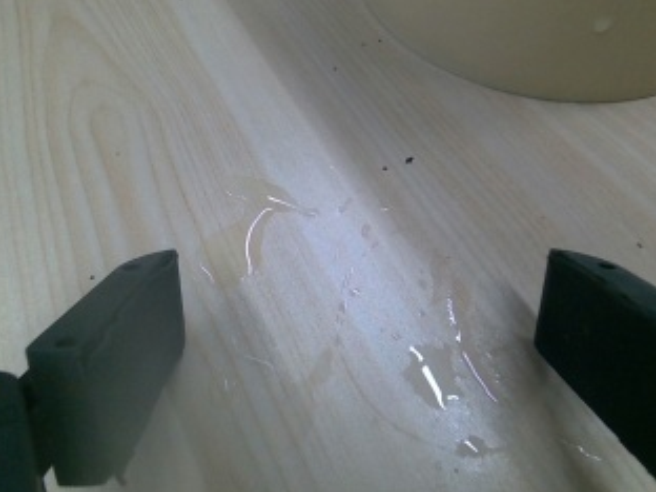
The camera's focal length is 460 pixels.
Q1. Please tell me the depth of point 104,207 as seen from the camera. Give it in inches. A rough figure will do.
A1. Somewhere near 5in.

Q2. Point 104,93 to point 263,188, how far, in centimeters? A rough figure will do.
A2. It's about 6cm.

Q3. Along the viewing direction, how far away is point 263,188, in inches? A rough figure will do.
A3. It's about 5in away.

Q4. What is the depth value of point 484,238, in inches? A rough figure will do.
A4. About 5in.

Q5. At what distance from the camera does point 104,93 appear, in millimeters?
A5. Around 140mm.

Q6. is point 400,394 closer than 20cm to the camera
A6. yes

